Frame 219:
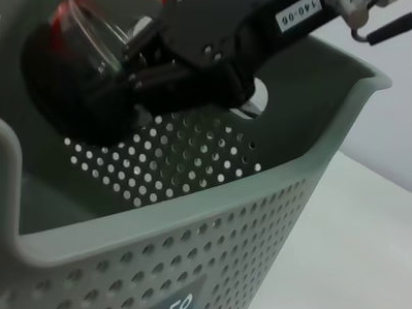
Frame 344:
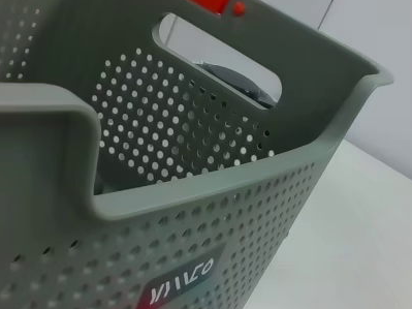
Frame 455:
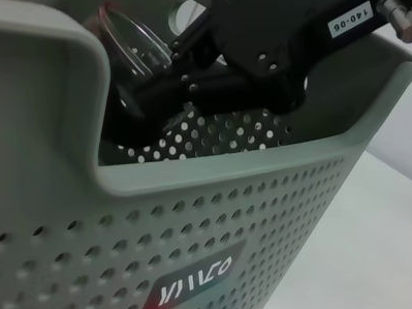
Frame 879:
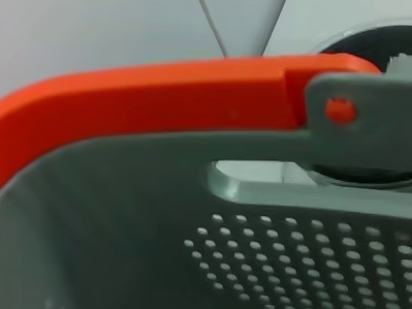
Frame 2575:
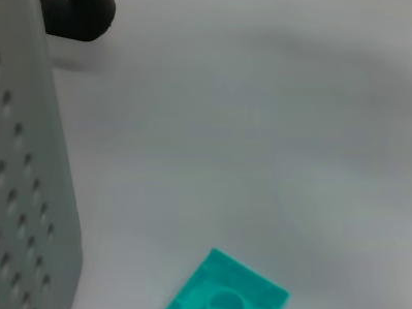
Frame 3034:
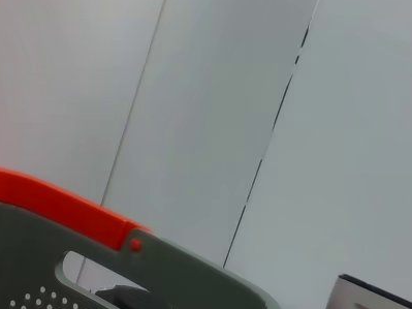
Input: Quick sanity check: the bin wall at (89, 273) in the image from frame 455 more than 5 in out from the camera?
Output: Yep
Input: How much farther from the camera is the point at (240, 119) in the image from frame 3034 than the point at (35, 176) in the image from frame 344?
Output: 27.6 in
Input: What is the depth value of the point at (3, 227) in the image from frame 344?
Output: 6.1 in
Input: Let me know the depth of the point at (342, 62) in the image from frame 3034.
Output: 35.3 in
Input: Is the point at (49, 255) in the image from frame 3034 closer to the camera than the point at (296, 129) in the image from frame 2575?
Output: Nope
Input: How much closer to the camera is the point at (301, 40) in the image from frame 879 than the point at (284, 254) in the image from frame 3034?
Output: 18.7 in
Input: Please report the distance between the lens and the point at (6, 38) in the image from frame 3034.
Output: 18.6 in
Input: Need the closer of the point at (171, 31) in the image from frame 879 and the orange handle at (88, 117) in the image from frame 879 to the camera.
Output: The orange handle at (88, 117) in the image from frame 879
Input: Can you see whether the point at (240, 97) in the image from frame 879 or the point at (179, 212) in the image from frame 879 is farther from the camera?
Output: The point at (179, 212) in the image from frame 879
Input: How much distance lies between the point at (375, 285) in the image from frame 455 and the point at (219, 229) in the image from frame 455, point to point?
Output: 14.0 in
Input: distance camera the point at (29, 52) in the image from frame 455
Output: 4.3 in
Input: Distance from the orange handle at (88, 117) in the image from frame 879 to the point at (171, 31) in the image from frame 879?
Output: 6.8 in
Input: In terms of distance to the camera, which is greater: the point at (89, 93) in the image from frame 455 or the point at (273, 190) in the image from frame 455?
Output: The point at (273, 190) in the image from frame 455
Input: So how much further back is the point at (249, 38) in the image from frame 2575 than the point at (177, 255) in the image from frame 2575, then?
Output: 2.8 in
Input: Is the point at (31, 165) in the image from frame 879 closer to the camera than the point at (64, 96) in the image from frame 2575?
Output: Yep
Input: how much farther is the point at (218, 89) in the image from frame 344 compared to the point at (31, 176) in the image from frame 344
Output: 11.8 in
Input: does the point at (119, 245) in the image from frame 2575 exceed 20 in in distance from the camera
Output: Nope
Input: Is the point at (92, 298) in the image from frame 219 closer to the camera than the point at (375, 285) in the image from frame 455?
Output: Yep
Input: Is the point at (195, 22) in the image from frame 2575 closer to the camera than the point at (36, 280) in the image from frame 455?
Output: Nope
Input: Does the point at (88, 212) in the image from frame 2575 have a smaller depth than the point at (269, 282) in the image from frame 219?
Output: Yep
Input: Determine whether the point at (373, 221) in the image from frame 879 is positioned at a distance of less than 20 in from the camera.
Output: Yep
